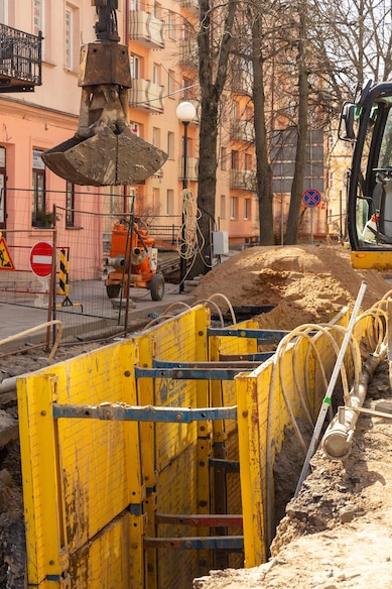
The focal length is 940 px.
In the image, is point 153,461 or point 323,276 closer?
point 153,461

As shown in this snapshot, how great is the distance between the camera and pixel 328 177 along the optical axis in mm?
41547

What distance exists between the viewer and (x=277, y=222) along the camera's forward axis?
166ft

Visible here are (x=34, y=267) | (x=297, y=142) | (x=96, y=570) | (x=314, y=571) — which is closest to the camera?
(x=314, y=571)

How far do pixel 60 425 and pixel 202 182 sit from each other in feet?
55.1

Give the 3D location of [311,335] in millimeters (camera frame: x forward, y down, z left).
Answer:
(10346, 449, -1275)

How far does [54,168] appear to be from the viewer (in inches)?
321

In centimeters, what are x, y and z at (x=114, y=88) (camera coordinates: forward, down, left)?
(840, -184, 73)

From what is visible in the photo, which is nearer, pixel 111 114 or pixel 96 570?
pixel 96 570

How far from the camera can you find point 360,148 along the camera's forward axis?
881cm

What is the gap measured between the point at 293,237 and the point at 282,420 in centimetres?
2179

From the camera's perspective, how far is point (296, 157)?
27.9 metres

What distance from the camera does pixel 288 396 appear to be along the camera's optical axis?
7280 millimetres

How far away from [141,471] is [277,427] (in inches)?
47.7

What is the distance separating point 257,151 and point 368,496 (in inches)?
841

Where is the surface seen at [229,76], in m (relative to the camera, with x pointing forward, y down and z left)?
(27.93, -6.48, -0.99)

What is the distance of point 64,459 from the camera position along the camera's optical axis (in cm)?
593

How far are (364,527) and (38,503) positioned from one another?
2.04m

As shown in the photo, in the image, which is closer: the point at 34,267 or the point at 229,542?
the point at 229,542

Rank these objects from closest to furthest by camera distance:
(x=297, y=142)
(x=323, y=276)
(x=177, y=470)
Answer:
(x=177, y=470)
(x=323, y=276)
(x=297, y=142)

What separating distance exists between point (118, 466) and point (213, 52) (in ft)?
60.3

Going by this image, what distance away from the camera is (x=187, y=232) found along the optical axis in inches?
800

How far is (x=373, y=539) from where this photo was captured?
14.8 ft
